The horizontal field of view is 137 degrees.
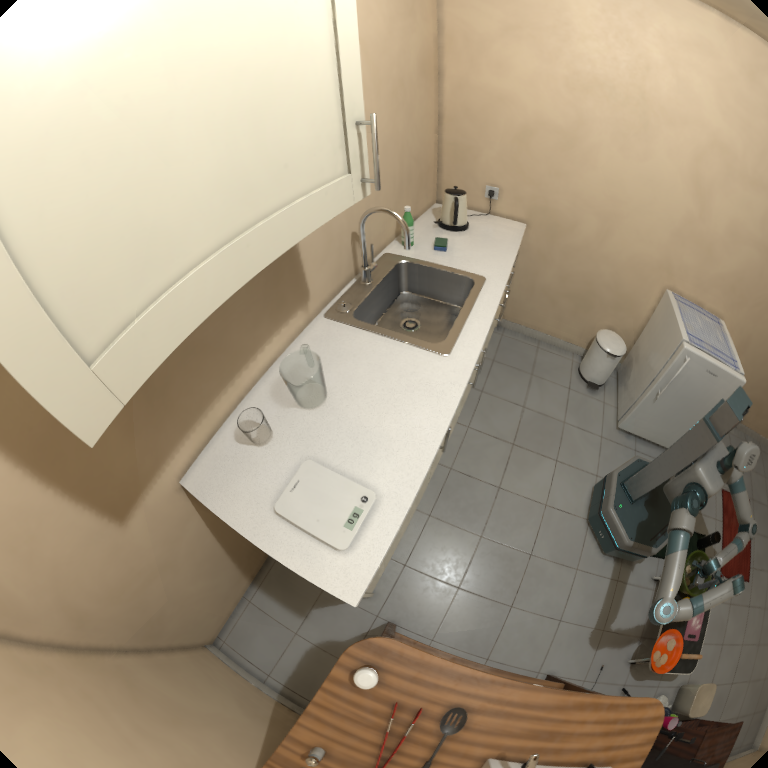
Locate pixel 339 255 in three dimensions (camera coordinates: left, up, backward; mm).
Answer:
(175, 506, -1185)

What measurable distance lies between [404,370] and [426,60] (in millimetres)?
1646

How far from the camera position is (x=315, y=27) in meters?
0.270

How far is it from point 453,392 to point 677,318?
153.3 cm

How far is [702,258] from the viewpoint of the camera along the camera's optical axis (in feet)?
3.765

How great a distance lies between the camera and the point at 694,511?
743 mm

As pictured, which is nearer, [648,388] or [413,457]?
[413,457]

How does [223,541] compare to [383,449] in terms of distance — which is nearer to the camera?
[383,449]

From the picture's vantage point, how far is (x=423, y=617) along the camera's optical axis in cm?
125.5

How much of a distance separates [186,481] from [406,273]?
1.263m

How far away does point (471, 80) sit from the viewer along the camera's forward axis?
1.161 metres

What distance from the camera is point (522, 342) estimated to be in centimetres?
231.6

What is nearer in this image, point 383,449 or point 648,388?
point 383,449

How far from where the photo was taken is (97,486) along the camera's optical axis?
0.527 metres

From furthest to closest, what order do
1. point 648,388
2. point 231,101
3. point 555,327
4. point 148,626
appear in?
point 555,327
point 648,388
point 148,626
point 231,101

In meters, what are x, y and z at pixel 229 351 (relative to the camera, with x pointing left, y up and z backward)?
(0.449, 0.094, -0.853)

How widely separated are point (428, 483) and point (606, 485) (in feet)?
3.288

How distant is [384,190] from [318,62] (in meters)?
1.029

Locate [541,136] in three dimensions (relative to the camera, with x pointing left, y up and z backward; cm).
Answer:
(-87.4, 137.4, -125.0)

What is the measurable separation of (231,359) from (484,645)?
165.4cm

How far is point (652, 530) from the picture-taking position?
1.132 m

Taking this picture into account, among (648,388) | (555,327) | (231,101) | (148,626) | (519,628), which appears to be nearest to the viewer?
(231,101)

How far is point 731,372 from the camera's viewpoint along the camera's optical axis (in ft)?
3.286
